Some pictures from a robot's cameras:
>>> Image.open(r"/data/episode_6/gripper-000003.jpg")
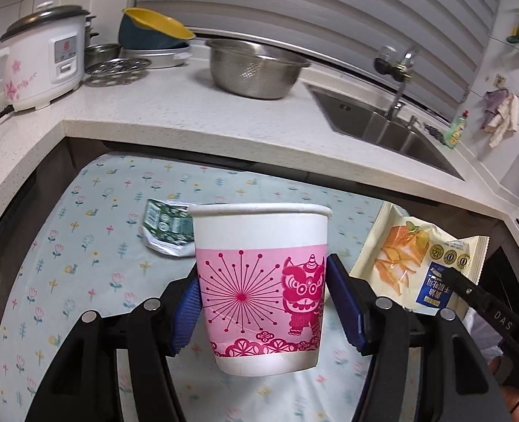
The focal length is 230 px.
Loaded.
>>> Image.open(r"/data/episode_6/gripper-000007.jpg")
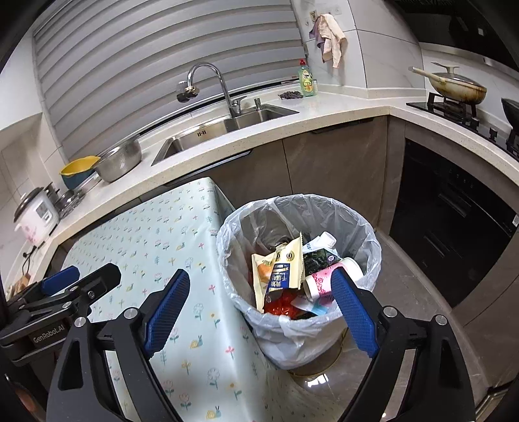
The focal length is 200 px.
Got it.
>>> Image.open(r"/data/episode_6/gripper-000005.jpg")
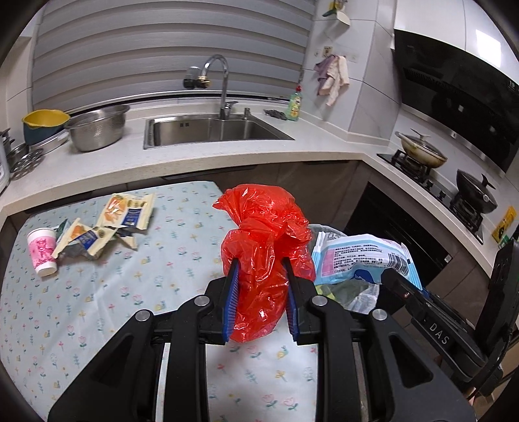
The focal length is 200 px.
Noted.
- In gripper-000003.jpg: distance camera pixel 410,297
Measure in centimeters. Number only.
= 18.7
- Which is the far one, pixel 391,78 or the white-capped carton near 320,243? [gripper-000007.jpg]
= pixel 391,78
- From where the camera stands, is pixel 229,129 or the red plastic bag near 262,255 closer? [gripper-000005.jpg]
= red plastic bag near 262,255
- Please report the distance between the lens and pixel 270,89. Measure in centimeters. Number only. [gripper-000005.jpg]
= 109.8
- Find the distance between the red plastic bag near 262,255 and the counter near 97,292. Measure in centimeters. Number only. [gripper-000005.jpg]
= 32.5
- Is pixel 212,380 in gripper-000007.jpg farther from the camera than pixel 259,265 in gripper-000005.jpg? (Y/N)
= Y
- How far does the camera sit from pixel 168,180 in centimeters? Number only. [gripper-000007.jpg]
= 56.6
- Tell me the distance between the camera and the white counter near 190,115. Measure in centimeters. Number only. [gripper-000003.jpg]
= 38.2
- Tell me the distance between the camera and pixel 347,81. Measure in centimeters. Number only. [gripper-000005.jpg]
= 82.2
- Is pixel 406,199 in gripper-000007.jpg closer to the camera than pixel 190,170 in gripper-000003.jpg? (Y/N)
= N
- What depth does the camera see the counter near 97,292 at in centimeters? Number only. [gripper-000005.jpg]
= 23.5
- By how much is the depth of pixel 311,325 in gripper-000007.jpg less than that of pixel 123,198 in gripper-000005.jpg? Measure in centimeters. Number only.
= 16.6
